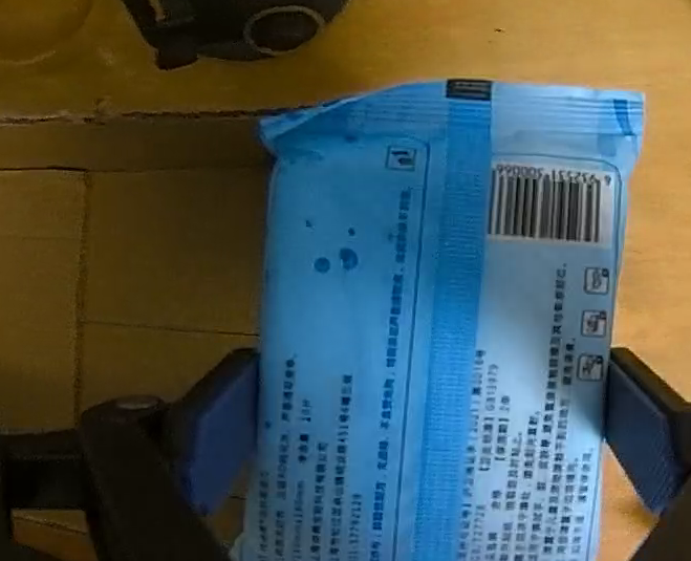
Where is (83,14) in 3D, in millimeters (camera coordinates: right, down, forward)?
(-116, -110, 310)

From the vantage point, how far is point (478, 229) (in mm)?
120

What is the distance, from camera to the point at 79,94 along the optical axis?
1.057 feet

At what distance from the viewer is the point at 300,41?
0.929 ft

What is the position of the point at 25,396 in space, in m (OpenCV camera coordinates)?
(-0.136, 0.052, 0.311)

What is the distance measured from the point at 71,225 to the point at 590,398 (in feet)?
0.83

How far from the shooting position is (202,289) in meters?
0.30

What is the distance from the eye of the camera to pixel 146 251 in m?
0.30

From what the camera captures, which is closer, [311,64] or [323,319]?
[323,319]

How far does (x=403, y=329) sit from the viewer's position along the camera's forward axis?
0.391 feet

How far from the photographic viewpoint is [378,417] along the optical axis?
0.390 ft

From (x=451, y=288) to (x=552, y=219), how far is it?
0.064ft

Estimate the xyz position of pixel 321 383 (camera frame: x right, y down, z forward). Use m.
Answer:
(-0.004, 0.016, 0.120)

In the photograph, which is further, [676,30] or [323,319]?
[676,30]

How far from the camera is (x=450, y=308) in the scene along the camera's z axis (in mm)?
119

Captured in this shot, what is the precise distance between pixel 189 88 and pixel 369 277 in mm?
218

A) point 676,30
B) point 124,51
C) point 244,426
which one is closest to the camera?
point 244,426

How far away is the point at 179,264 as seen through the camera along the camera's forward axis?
0.30m

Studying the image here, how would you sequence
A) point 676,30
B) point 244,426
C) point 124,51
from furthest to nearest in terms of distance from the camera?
point 124,51 → point 676,30 → point 244,426

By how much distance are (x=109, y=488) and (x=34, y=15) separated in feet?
0.87

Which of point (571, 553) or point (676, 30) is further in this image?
point (676, 30)

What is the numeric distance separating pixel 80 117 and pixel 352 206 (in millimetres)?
160

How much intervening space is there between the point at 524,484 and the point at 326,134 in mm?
64
